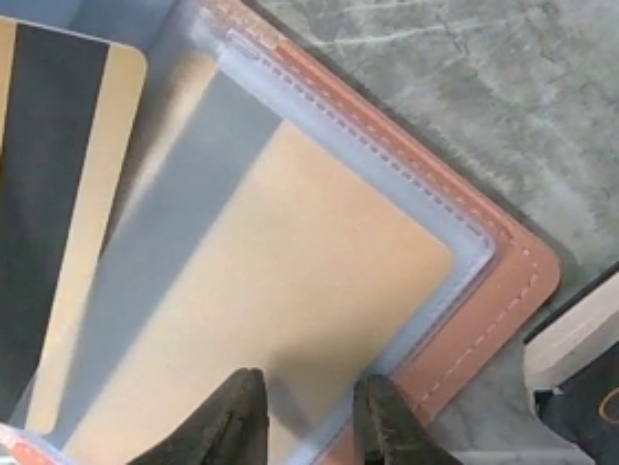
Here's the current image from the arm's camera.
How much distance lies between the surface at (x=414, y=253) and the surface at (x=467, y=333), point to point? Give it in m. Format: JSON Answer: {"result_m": 0.016}
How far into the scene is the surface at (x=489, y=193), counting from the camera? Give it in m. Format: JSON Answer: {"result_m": 0.139}
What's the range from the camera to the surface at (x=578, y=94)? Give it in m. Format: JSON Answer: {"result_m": 0.131}
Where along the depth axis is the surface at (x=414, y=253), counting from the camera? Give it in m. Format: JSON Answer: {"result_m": 0.144}
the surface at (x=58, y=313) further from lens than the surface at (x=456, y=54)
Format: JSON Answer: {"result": true}
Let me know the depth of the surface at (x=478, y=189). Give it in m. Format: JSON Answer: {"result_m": 0.139}
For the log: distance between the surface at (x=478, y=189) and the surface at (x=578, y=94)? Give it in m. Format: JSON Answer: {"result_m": 0.021}
